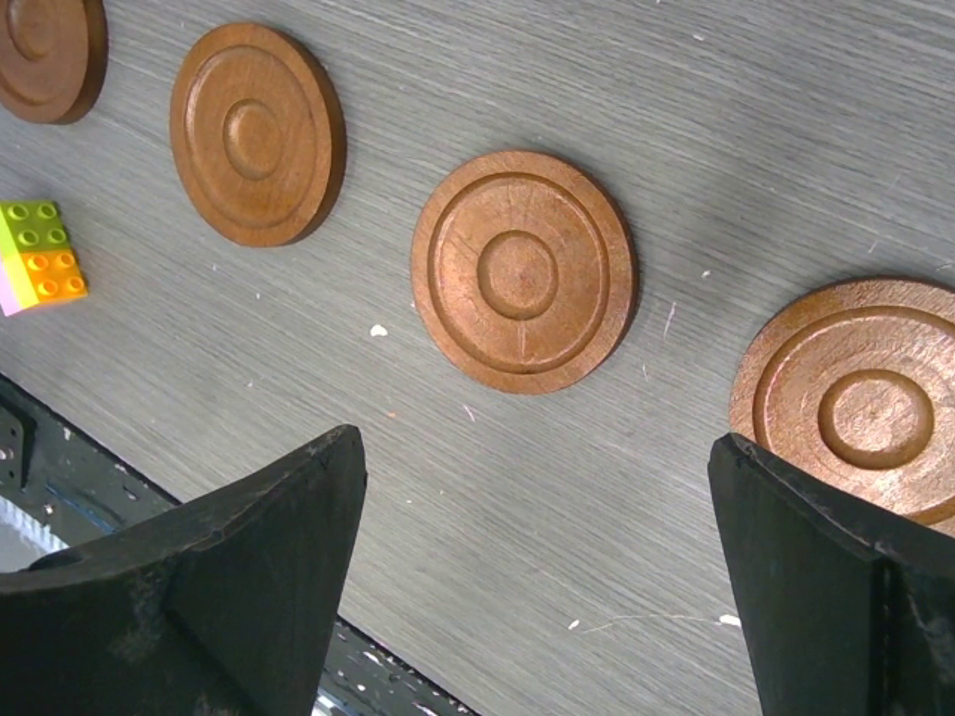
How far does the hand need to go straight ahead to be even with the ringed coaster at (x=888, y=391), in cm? Roughly 6.8 centimetres
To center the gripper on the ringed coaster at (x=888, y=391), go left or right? Right
